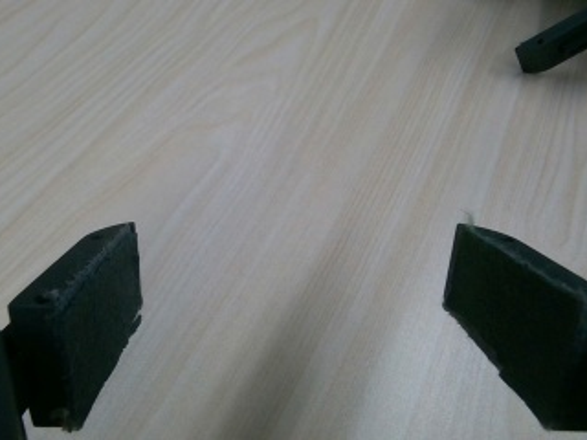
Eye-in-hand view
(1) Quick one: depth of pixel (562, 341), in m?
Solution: Its depth is about 0.069 meters.
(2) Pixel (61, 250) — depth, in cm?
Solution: It's roughly 16.3 centimeters from the lens.
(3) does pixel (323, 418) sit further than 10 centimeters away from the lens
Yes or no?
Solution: Yes
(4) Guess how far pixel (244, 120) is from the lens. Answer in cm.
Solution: Maybe 21.1 centimeters.
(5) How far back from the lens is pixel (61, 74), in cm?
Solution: 21.4 centimeters or so.
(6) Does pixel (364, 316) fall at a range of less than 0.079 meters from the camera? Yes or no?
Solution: No
